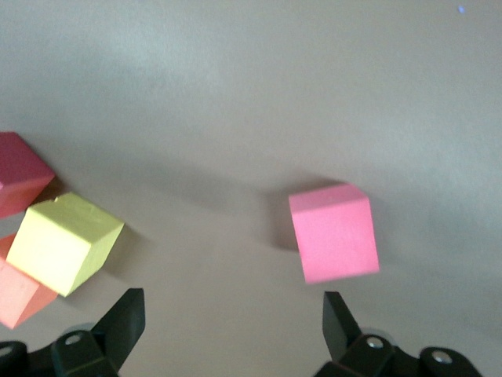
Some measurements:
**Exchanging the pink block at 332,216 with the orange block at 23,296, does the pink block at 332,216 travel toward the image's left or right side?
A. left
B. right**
A. left

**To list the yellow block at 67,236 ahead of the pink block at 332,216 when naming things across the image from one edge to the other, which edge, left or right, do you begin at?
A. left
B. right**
A. left

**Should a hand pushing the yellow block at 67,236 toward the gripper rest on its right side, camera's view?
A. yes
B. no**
B. no

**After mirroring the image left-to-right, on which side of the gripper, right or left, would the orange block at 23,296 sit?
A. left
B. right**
B. right

